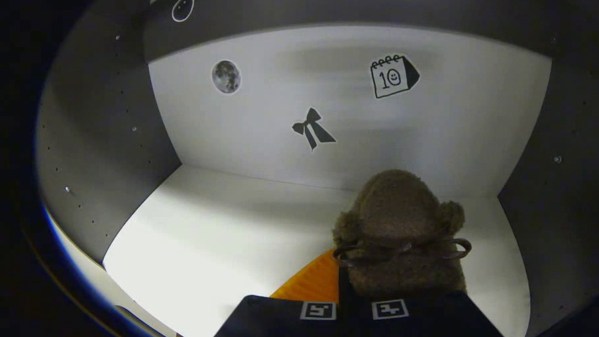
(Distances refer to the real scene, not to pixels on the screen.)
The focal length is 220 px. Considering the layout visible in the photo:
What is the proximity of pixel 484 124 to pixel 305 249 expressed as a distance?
8.92 inches

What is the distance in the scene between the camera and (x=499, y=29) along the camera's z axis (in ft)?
0.249

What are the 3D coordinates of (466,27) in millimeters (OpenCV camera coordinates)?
(127, -130, 93)

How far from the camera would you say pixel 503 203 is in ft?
0.539

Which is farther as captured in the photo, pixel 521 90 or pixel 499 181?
pixel 499 181

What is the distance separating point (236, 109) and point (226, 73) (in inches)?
1.86

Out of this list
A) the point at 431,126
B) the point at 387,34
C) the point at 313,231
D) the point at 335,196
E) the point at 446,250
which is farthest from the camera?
the point at 335,196

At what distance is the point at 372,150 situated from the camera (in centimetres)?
20.6

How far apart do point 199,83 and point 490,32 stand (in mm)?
309

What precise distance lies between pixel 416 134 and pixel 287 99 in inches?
5.20

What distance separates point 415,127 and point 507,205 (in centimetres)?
16.7

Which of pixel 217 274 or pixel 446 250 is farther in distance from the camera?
pixel 217 274

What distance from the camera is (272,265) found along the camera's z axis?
0.613ft

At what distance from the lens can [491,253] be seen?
132 millimetres

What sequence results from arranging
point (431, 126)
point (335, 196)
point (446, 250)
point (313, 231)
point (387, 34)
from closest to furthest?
point (446, 250), point (387, 34), point (431, 126), point (313, 231), point (335, 196)

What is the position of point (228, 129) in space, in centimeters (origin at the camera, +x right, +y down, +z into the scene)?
(-8.9, -5.2, 24.8)

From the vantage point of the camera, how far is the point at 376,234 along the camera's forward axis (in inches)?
4.59

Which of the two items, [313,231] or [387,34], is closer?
[387,34]

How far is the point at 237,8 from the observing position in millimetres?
144

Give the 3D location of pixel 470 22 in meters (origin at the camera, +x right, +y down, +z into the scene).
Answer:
(0.130, -0.134, 0.087)

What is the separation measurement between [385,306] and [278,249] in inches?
5.90

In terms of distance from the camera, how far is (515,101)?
11.1 cm

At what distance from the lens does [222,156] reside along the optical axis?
0.942ft
